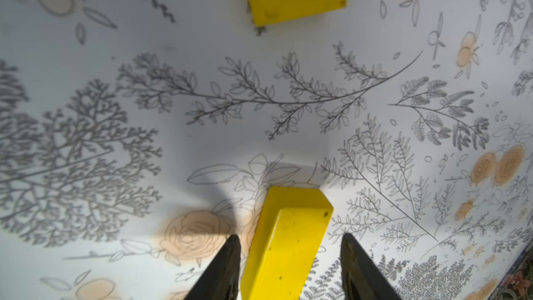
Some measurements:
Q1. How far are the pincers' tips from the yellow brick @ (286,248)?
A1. 0.3 centimeters

